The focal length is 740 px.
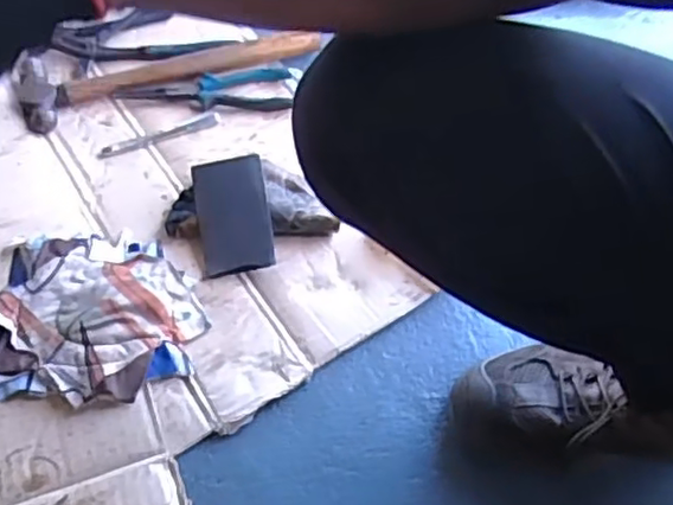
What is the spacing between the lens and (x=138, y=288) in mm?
681

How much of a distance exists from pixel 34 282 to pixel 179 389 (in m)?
0.167

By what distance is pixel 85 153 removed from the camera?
2.533 feet

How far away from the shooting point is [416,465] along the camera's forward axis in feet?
2.120

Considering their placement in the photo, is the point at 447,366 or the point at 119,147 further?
the point at 119,147

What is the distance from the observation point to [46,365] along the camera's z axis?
0.630 m

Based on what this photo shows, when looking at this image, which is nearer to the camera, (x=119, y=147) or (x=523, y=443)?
(x=523, y=443)

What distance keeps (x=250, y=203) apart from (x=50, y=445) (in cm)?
28.5

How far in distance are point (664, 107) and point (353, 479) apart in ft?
1.297

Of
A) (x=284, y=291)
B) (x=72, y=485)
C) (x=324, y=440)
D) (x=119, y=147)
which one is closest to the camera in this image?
(x=72, y=485)

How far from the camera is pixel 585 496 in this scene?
25.13 inches

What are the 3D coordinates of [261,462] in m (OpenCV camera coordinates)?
(-0.064, 0.178, 0.629)

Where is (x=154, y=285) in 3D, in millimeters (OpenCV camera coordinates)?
(-167, 30, 684)

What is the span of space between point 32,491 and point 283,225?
32.0 centimetres

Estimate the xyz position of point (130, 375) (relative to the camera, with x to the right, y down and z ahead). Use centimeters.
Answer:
(-17.6, 10.5, 63.8)

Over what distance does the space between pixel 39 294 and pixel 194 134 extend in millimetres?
244

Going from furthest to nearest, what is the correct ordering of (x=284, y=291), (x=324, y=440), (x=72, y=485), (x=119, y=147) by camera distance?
(x=119, y=147) → (x=284, y=291) → (x=324, y=440) → (x=72, y=485)

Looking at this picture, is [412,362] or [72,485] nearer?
[72,485]

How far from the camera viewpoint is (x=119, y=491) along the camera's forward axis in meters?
0.590

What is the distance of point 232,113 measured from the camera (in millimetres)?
812

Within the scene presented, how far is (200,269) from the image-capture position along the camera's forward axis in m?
0.700

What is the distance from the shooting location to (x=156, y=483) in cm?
60.0

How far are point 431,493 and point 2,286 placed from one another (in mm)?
430
